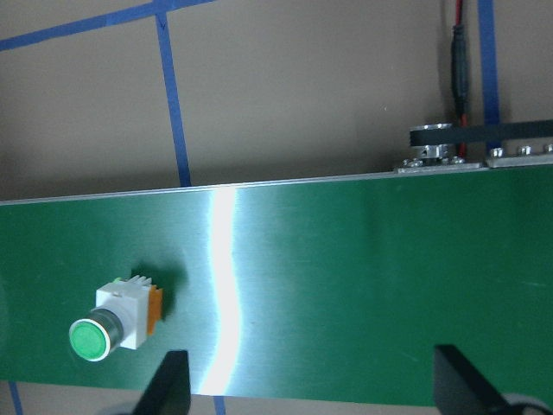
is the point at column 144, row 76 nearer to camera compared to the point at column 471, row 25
No.
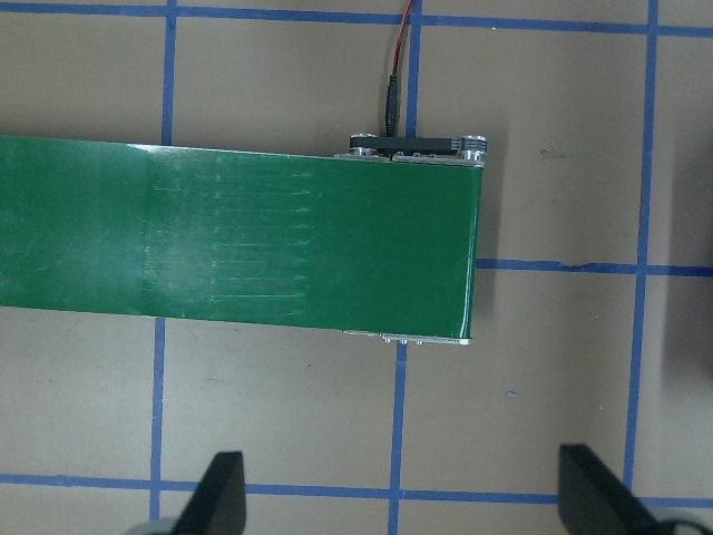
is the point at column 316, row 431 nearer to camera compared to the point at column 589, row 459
No.
